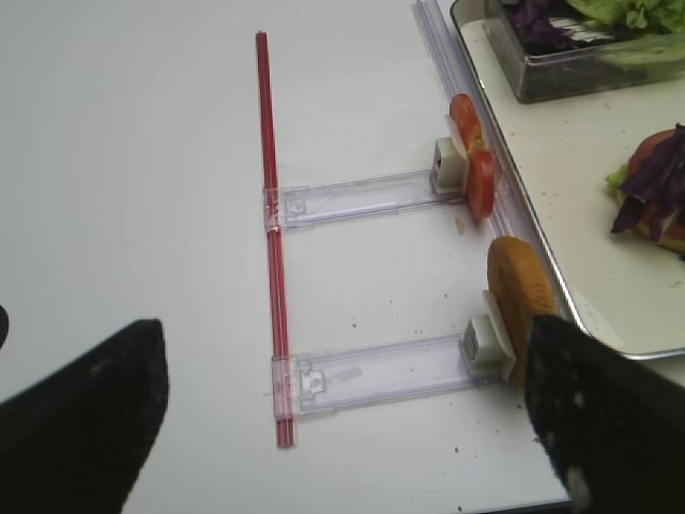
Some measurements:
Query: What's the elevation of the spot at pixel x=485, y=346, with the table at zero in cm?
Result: 4.5
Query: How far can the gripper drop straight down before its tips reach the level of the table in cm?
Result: 21.0
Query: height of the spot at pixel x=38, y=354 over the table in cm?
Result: 0.0
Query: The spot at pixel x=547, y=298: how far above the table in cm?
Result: 9.1
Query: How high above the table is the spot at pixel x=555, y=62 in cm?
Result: 4.2
